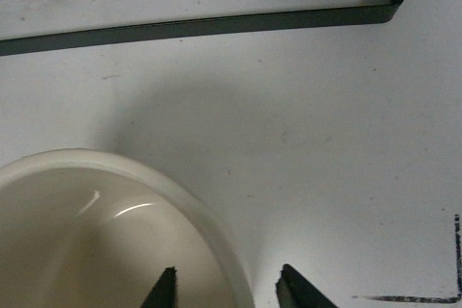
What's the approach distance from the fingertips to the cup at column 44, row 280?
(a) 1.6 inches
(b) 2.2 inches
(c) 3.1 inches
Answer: a
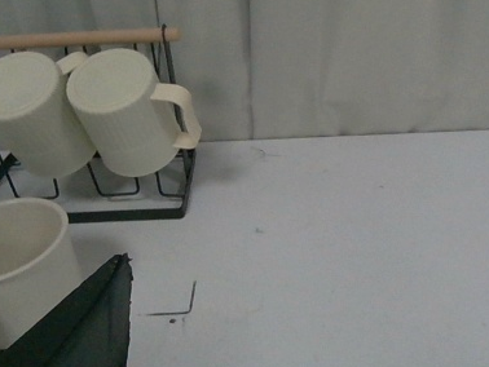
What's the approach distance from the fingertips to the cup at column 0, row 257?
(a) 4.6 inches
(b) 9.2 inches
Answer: b
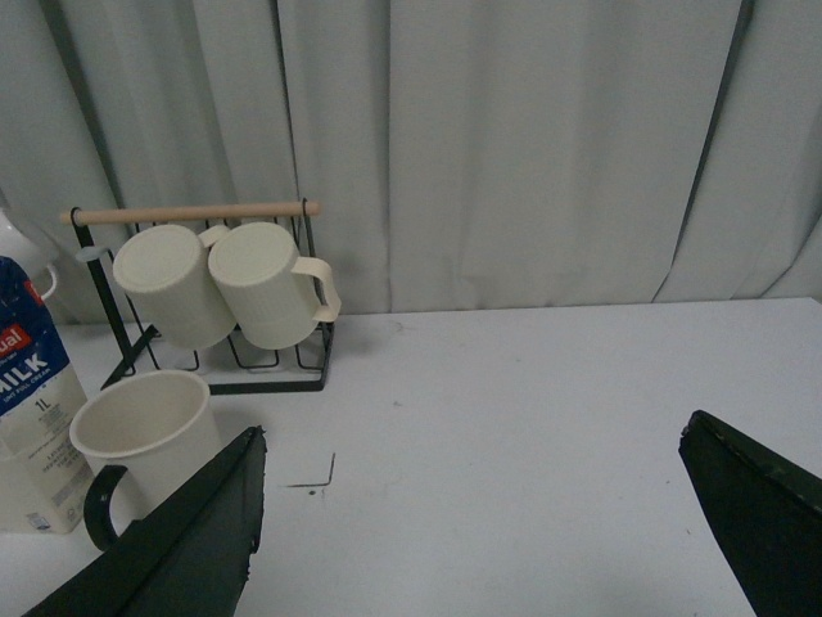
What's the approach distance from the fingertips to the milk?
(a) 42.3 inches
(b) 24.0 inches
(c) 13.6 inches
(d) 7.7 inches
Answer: d
